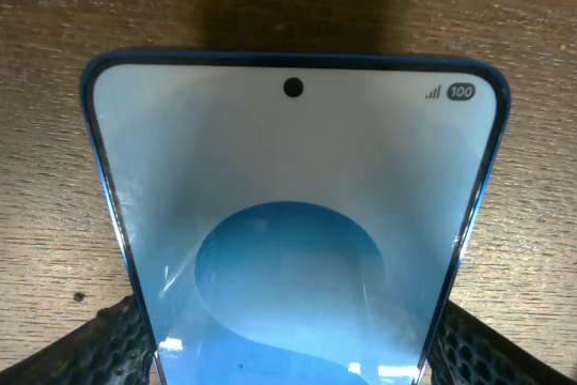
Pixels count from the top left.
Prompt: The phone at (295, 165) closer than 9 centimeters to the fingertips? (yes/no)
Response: yes

